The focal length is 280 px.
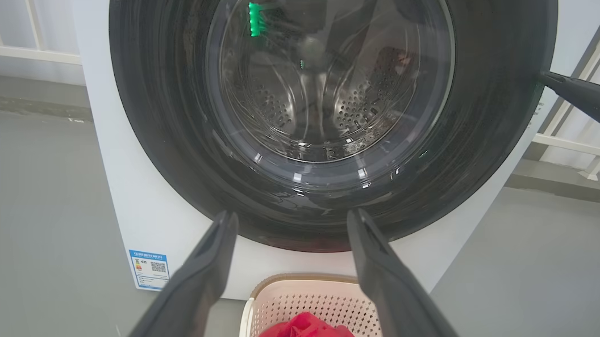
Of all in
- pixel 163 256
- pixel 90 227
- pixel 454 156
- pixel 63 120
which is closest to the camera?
pixel 454 156

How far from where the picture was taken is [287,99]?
0.367 metres

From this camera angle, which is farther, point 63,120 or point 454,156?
point 63,120

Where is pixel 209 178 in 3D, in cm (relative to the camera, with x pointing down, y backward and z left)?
(1.4, -35.4, 11.6)

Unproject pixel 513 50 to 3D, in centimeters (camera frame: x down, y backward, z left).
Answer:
(-11.6, -27.1, -21.0)

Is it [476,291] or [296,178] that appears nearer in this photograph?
[296,178]

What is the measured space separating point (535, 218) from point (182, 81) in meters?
1.256

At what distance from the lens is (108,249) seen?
0.595m

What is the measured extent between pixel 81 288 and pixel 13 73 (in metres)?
1.130

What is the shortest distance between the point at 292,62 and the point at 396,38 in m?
0.122

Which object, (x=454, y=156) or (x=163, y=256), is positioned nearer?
(x=454, y=156)

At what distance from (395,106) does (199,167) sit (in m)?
0.261

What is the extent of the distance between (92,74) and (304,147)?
0.902ft

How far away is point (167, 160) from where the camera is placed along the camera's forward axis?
334mm

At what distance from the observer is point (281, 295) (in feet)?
1.551

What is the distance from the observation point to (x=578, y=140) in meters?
1.313

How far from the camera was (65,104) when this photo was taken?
3.224ft

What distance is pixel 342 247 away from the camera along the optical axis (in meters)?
0.405

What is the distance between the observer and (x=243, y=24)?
30.7 cm

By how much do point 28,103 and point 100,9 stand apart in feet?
3.494

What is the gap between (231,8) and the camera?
0.290 meters

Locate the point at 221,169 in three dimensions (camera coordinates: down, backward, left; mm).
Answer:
(2, -360, 102)

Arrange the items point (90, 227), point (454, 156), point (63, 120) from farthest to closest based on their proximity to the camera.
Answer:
point (63, 120) > point (90, 227) > point (454, 156)
